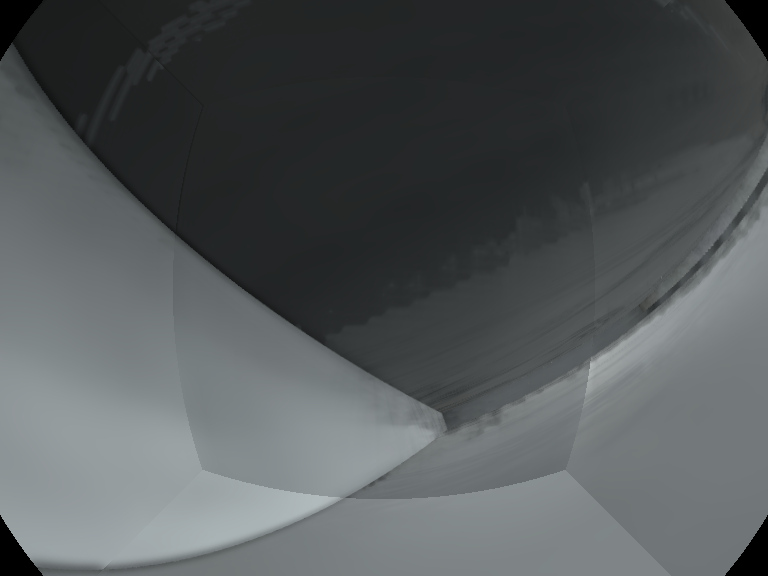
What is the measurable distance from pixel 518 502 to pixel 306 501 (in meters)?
0.135

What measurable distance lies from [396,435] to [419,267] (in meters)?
0.339

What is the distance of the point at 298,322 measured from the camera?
0.236 meters

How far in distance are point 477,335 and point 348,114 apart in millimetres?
413

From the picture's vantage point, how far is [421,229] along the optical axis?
0.183m

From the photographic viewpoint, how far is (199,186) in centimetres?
10.6

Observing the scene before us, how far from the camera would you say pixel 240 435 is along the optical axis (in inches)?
4.46

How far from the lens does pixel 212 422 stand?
100 mm

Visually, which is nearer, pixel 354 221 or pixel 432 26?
pixel 432 26

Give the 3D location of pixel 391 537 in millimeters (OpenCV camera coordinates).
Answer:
(3, 90, 67)

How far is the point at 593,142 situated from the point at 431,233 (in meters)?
0.159

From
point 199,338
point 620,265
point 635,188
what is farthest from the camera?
point 620,265

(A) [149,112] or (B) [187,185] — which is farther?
(B) [187,185]

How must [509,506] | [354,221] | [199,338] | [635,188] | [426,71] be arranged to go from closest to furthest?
[509,506] < [426,71] < [199,338] < [354,221] < [635,188]

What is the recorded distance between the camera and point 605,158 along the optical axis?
0.534ft

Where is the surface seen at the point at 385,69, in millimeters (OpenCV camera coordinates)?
(1, -94, 89)

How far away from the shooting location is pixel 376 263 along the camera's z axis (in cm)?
20.0

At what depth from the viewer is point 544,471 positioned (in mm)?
78

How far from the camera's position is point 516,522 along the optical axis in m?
0.048

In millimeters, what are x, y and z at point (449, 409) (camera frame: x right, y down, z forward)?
(551, 1022, 2059)

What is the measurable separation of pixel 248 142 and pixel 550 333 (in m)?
0.880

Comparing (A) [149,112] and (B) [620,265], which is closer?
(A) [149,112]

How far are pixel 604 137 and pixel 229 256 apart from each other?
0.296 m
